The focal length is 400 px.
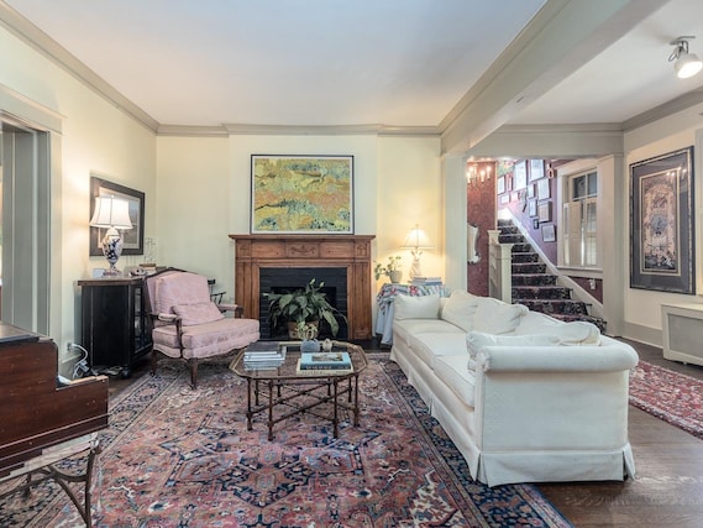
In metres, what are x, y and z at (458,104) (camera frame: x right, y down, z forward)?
(1.23, -1.82, 4.54)

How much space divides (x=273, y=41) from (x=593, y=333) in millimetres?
3097

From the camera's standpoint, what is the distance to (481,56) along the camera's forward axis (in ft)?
11.4

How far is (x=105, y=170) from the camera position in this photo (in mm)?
4112

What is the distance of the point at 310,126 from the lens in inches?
208

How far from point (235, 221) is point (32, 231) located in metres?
2.31

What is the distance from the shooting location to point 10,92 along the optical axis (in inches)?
112

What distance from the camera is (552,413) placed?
1.98m

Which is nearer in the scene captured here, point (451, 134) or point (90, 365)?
point (90, 365)

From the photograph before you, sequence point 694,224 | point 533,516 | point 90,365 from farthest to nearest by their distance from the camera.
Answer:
point 694,224 > point 90,365 > point 533,516

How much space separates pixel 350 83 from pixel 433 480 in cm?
358

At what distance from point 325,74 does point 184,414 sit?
323 centimetres

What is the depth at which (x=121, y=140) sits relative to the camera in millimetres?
4405

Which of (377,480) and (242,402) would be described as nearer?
(377,480)

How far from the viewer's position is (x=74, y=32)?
3.06 metres

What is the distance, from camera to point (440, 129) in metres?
5.35

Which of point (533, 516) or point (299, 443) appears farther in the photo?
point (299, 443)

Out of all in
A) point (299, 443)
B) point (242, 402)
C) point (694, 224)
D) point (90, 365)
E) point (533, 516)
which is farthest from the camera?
point (694, 224)

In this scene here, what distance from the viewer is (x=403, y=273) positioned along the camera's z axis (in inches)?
218

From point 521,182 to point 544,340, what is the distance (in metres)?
7.27

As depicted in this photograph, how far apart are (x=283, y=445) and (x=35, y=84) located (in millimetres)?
3369

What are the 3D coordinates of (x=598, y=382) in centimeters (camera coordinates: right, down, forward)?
(124, 59, 200)

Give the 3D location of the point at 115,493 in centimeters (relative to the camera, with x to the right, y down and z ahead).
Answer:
(-114, 111, 189)
